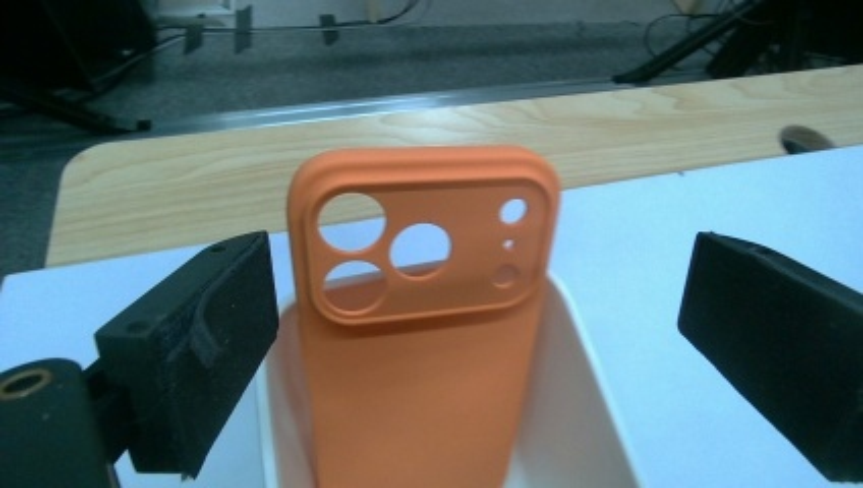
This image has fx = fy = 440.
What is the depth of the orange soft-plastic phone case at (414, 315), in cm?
13.8
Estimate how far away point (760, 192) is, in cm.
30.7
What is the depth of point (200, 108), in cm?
121.5
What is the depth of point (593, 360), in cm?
13.3
